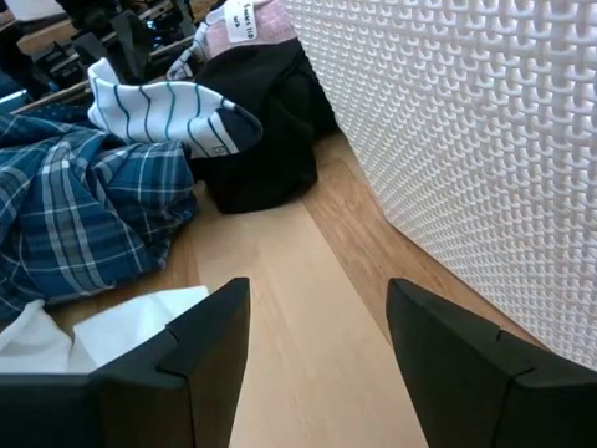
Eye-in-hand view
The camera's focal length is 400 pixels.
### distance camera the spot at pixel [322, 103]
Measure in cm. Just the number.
35.2

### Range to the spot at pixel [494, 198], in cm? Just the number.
14.1

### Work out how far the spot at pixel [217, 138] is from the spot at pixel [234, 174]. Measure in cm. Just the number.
3.1

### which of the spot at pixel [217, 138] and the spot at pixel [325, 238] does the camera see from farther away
spot at pixel [217, 138]

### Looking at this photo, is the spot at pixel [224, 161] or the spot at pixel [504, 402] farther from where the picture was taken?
spot at pixel [224, 161]

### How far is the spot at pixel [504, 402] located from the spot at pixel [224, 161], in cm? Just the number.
29.0

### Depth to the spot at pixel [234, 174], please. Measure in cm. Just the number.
32.3

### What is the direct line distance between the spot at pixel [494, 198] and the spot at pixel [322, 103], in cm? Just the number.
23.6

